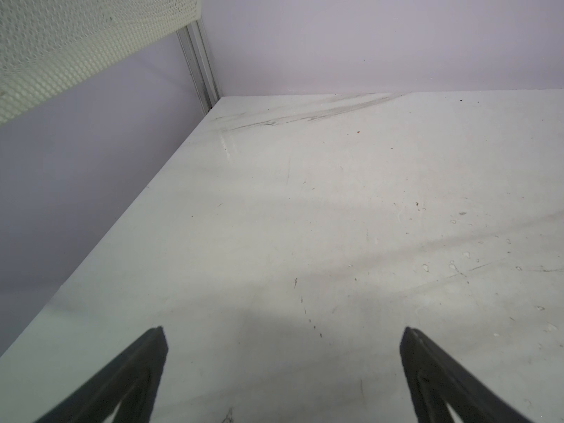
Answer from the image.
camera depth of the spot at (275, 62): 40.6 cm.
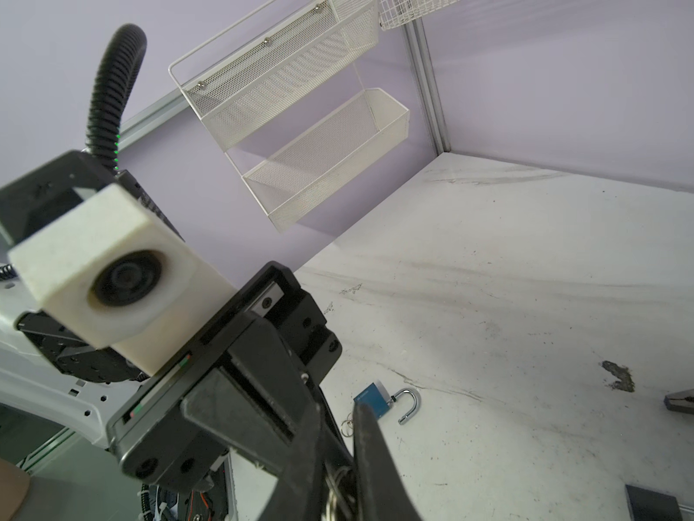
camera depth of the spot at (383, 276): 55.1 cm.
